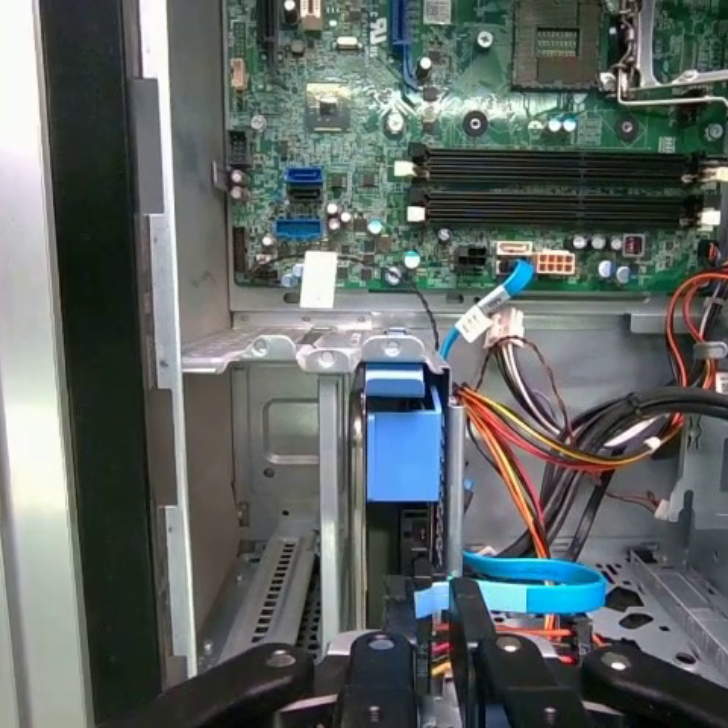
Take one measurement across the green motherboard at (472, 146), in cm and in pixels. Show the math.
Physical size ≈ 24.2 cm
Opposite edges: (228, 146), (722, 146)
Size in the image = 722 − 228 = 494 px
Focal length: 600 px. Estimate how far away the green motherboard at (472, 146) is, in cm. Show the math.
Depth = focal length × physical size / size in the image = 600 × 24.2 / 494 = 29.4 cm
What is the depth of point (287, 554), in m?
0.30
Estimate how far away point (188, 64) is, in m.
0.24
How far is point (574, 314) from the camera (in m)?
0.32
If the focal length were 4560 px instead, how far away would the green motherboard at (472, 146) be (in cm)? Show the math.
Depth = focal length × physical size / size in the image = 4560 × 24.2 / 494 = 223.4 cm
